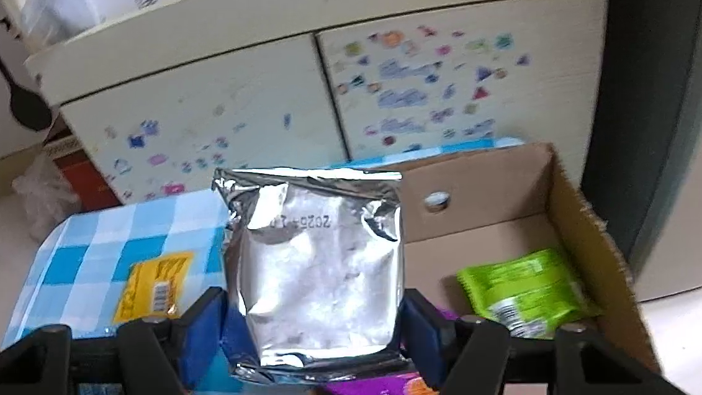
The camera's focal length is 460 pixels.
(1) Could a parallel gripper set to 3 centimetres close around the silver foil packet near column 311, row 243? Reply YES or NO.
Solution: NO
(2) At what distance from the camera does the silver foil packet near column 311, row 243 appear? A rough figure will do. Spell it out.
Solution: thirteen centimetres
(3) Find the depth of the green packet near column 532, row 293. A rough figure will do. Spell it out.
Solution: twenty-eight centimetres
